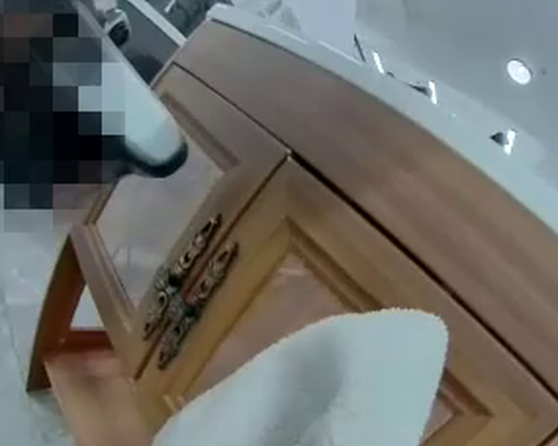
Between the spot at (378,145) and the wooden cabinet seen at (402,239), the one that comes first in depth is the wooden cabinet seen at (402,239).
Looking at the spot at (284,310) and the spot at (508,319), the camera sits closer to the spot at (508,319).
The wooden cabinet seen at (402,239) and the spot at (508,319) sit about 3 inches from each other.
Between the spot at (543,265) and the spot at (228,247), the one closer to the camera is the spot at (543,265).
